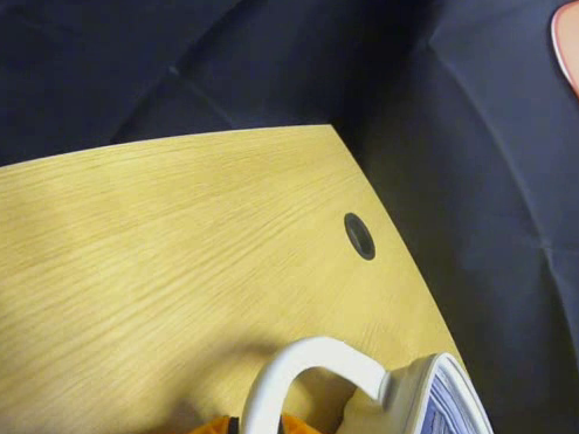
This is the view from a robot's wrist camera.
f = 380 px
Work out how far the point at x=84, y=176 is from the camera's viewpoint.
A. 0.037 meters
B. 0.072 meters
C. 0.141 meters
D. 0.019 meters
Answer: C
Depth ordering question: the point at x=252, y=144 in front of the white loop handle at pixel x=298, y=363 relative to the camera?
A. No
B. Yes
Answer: A
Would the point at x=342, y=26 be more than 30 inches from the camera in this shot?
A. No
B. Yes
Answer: A
